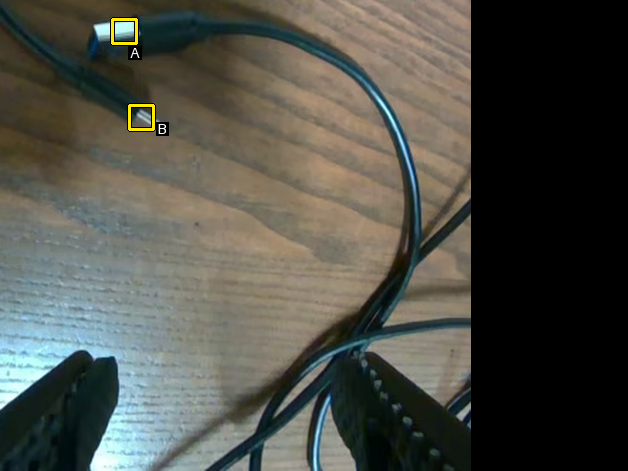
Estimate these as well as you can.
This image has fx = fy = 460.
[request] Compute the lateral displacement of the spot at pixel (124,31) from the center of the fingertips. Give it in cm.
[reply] Left: 2.7 centimeters.
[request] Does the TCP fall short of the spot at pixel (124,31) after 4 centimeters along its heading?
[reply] Yes.
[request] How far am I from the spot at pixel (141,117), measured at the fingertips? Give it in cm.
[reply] ~8.4 centimeters.
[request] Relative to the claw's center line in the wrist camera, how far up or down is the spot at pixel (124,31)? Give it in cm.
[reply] Up: 6.2 centimeters.
